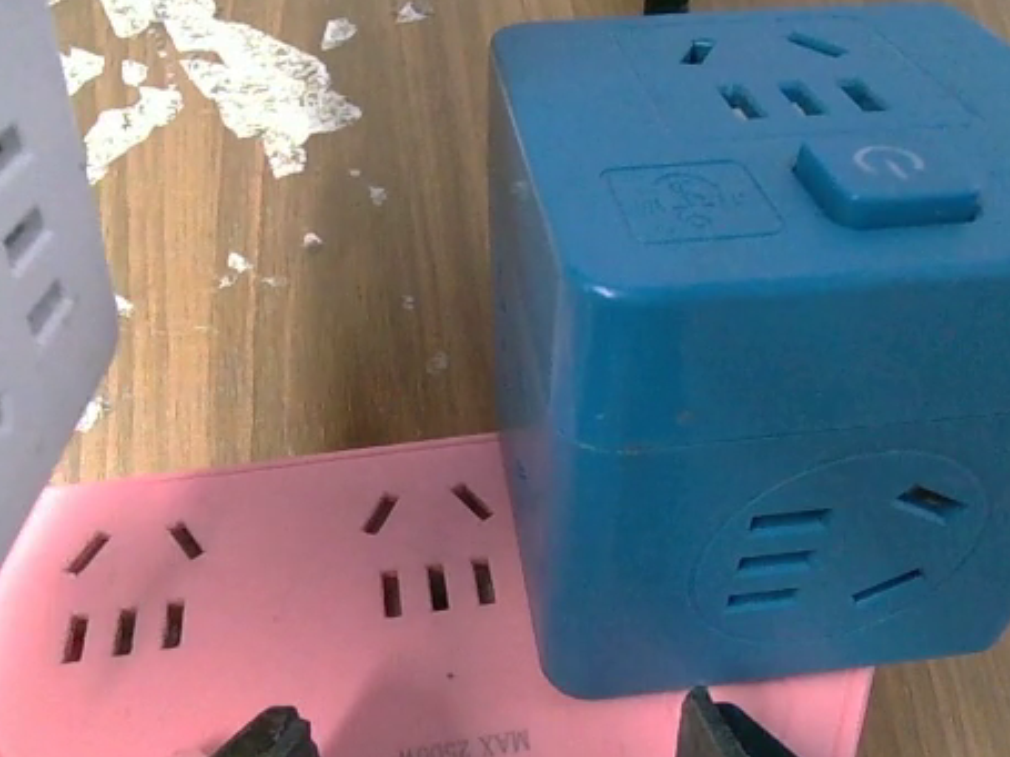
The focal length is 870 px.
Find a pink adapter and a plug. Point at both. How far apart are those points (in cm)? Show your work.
Pink adapter: at (345, 589), depth ≈ 11.6 cm
Plug: at (853, 294), depth ≈ 6.6 cm
Difference across the image ≈ 5.6 cm
Depth difference = 11.6 - 6.6 = 5.0 cm
Straight-line distance = √(difference across the image² + depth difference²) = √(5.6² + 5.0²) = 7.5 cm
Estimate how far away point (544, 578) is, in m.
0.097
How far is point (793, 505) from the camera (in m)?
0.083
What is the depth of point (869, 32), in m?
0.095
